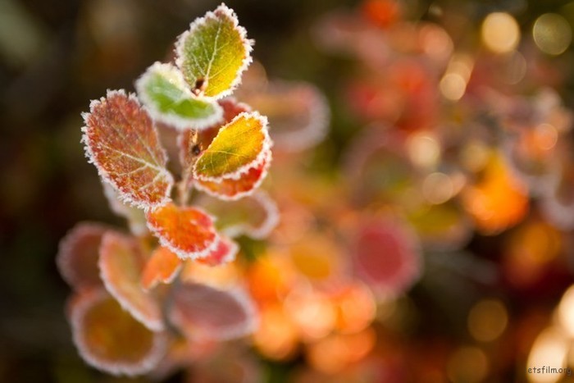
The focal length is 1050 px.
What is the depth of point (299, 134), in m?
0.230
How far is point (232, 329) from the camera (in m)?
0.204
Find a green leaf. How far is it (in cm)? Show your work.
Location: (214, 52)
Opposite edges: (206, 95), (223, 4)
Span in pixels = √((223 − 206)² + (95 − 4)²) = 93 px
Real span ≈ 1.4 cm
Depth = focal length × real span / span in pixels = 1050 × 1.4 / 93 = 15.8 cm
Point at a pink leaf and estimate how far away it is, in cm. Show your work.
Location: (128, 278)
Opposite edges: (107, 233), (152, 330)
Span in pixels = √((152 − 107)² + (330 − 233)²) = 107 px
Real span ≈ 1.9 cm
Depth = focal length × real span / span in pixels = 1050 × 1.9 / 107 = 18.6 cm
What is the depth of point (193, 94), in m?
0.161
